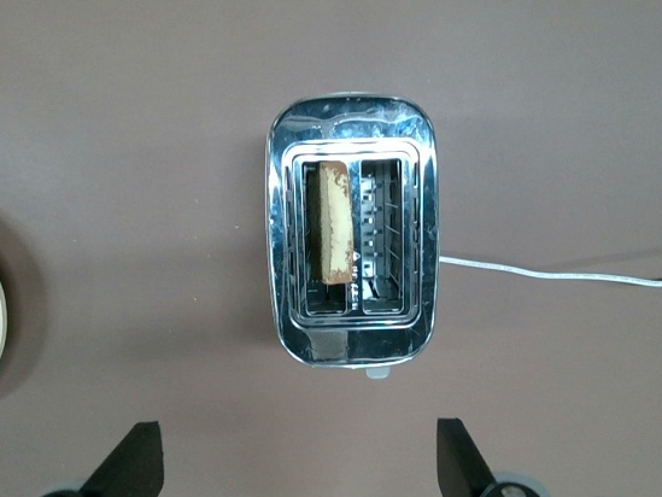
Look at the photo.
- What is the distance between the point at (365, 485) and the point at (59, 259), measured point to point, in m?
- 0.510 meters
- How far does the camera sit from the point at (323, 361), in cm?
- 42.9 centimeters
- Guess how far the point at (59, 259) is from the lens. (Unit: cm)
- 59.7 centimeters
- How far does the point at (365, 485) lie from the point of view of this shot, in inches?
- 25.2 inches
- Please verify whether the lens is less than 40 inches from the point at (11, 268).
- Yes
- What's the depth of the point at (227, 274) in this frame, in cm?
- 59.9 centimeters
